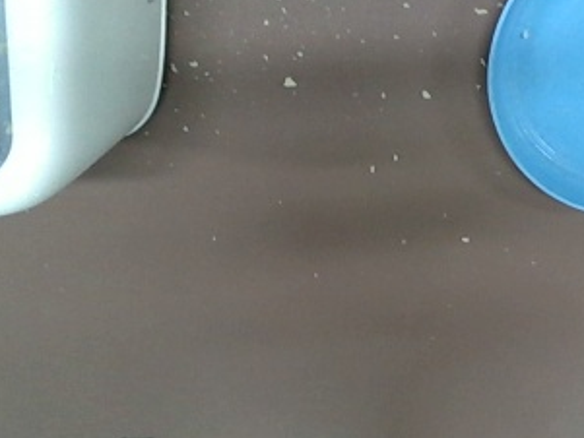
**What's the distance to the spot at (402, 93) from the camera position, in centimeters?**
48.7

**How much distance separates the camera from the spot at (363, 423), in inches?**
23.6

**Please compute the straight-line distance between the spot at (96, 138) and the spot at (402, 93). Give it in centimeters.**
19.5

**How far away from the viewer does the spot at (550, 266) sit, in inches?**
20.7

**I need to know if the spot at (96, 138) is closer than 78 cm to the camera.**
yes

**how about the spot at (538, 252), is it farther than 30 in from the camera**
no

